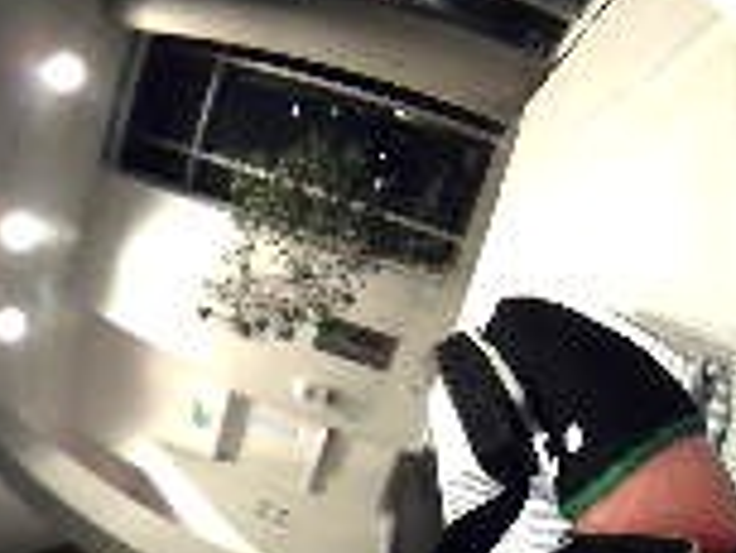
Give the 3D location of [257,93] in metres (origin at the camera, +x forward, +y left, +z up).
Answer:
(3.403, 1.142, 1.776)

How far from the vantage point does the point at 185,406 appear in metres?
3.407

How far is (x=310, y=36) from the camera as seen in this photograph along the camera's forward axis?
7.145ft

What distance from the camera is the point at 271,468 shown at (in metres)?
3.368

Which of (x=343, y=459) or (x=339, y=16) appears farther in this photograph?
(x=343, y=459)

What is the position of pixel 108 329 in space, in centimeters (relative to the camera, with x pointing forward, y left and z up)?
(343.2, 266.2, -56.6)

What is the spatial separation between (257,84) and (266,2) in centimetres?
138.9

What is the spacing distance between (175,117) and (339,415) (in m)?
3.278

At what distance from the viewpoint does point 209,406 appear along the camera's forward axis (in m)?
3.387

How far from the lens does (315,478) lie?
330.6 centimetres

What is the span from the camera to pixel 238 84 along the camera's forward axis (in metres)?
3.397

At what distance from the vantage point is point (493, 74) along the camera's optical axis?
7.106ft

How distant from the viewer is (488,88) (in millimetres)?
2234

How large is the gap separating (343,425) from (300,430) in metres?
0.428

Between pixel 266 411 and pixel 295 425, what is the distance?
29.6 centimetres

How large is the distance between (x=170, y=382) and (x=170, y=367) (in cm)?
14.6

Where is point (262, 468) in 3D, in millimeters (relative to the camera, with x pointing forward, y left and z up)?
(3372, 1061, -1852)

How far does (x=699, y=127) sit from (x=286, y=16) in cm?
260.3

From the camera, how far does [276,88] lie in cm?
339.1
